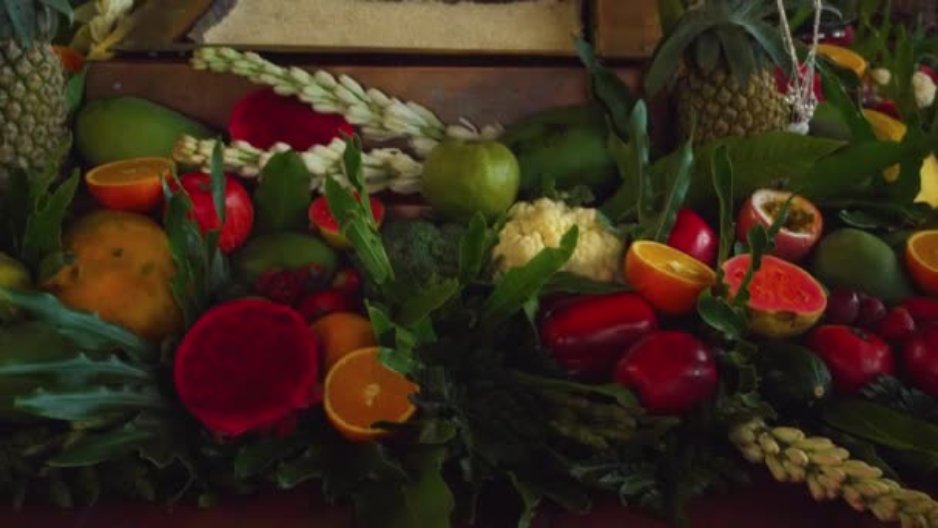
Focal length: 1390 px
Q1. I need the depth offset of the wooden plank @ (397, 81) relative to the leafy green vegetable @ (526, 281), please.
A1. About 25.7 cm.

Q2. So how far is the wooden plank @ (397, 81) from the surface at (665, 445)?
A2. About 41.9 cm.

Q3. For this image, determine the depth of the yellow fruit @ (119, 272).
A3. About 96.3 cm.

Q4. Compute the depth of the red fruit @ (247, 366) in camera coordinates.
A4. About 89.9 cm.

Q5. how far is it the red fruit @ (247, 366) to the yellow fruit @ (119, 272)
A5. About 13.2 cm.

Q6. Depth estimate for the surface at (654, 284), please.
A6. About 94.3 cm.

Q7. Please tell me the depth of the surface at (48, 348) as seen from the camera.
A7. About 91.0 cm.

Q8. For this image, determine the depth of the surface at (114, 213).
A8. About 100.5 cm.

